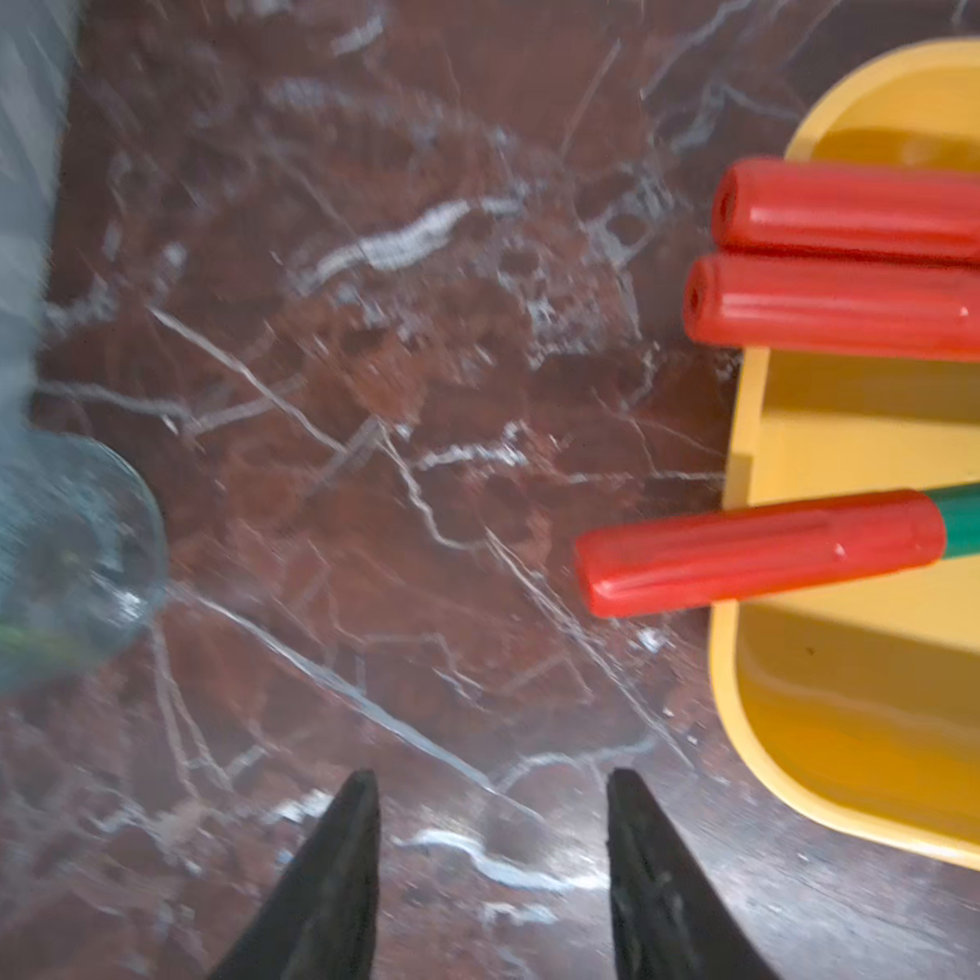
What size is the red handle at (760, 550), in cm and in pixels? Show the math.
True size ≈ 11.1 cm
Edges: (579, 578), (942, 523)
Size in the image = √((942 − 579)² + (578 − 523)²) = 367 px
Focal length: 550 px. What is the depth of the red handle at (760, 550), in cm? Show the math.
Depth = focal length × true size ÷ size in the image = 550 × 11.1 ÷ 367 = 16.6 cm
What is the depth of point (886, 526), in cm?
16.3
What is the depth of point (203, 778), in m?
0.299
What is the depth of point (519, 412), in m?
0.275
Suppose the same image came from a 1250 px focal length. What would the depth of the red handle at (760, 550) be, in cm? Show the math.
Depth = focal length × true size ÷ size in the image = 1250 × 11.1 ÷ 367 = 37.8 cm
